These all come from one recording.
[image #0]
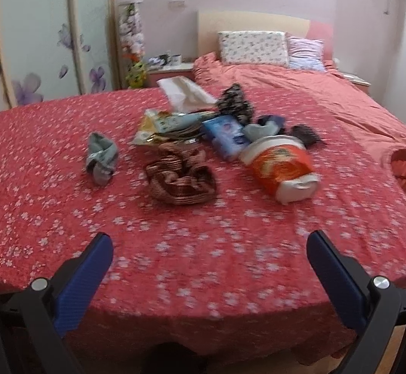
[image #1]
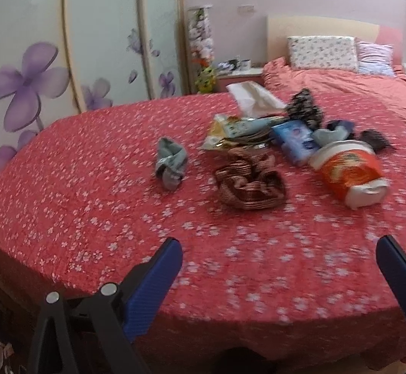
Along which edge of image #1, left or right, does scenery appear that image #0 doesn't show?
Left
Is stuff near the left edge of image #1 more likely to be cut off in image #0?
Yes
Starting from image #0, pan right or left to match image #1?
Left
